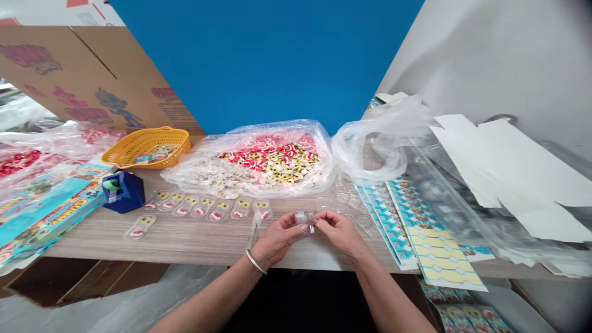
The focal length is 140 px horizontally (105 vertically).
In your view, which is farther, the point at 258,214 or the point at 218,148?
the point at 218,148

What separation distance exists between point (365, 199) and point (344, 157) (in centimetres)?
18.5

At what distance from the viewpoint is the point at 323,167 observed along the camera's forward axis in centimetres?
48.6

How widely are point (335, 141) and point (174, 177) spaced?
0.523 metres

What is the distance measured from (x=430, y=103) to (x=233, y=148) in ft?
3.503

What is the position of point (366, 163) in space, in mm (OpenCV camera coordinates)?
(304, -15, 586)

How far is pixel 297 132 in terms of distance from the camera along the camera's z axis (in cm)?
54.3

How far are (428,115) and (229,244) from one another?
0.859 m

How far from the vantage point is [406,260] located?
0.343 metres

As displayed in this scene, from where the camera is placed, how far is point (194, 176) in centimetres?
48.8

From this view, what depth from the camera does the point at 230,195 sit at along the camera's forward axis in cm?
45.3

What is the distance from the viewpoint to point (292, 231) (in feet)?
0.980

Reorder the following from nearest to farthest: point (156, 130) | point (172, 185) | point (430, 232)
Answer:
1. point (430, 232)
2. point (172, 185)
3. point (156, 130)

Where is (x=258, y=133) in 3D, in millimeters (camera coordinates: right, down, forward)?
(-113, -150, 498)

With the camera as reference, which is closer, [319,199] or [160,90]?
[319,199]

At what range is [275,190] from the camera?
0.462 meters

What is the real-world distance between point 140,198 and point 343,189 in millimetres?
641

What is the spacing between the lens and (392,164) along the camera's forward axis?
20.84 inches

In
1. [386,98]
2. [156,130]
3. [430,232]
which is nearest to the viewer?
[430,232]

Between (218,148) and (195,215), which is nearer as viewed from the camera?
(195,215)

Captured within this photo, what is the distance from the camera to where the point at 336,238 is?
27.2 centimetres

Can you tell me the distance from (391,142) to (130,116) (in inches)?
40.85

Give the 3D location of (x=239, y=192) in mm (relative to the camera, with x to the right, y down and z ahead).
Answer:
(-167, 111, 465)
